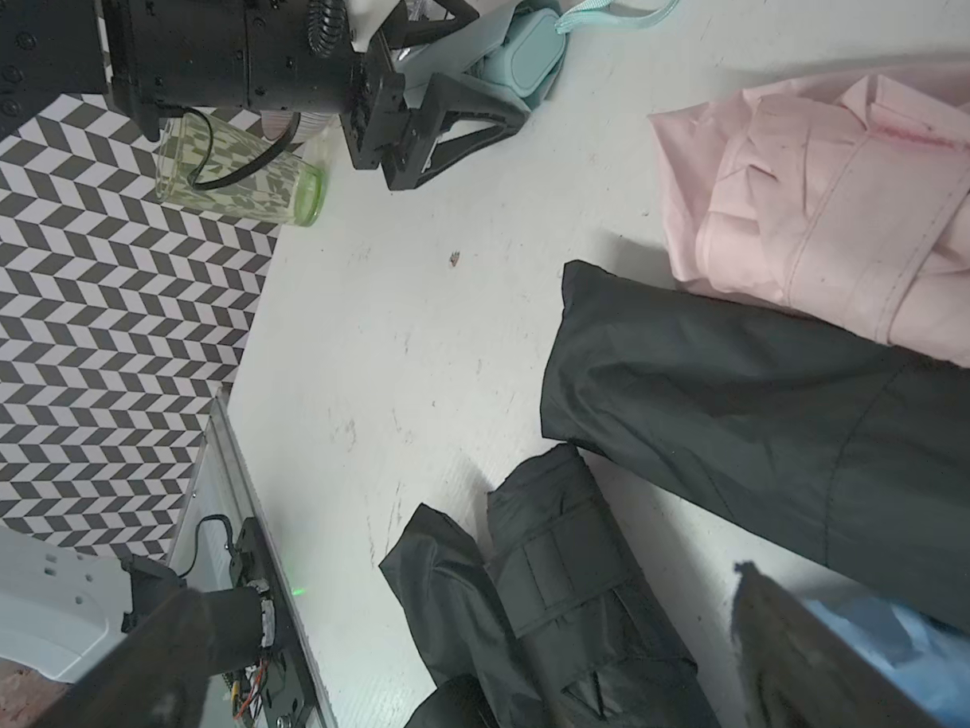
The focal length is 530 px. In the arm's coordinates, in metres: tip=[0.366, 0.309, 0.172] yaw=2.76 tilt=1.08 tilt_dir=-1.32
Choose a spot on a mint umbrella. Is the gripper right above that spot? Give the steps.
Mint umbrella: pixel (529, 48)
Going straight down, the gripper lands at: (755, 553)
Offset right in the picture ≈ -0.066 m
Offset up in the picture ≈ 0.244 m
Picture right, in the arm's axes = (cos(yaw), sin(yaw)) = (cos(2.76), sin(2.76)) = (-0.928, 0.372)
Picture up, in the arm's axes = (-sin(yaw), cos(yaw)) = (-0.372, -0.928)
Move = offset right × picture right + offset up × picture up = -0.066 × (-0.928, 0.372) + 0.244 × (-0.372, -0.928) = (-0.030, -0.251) m
New position = tip + move = (0.366, 0.309) + (-0.030, -0.251) = (0.336, 0.058) m
Distance to move = √((-0.030)² + (-0.251)²) = 0.253 m
Lined up (within 0.02 m)? 0.253 ≥ 0.02, so no
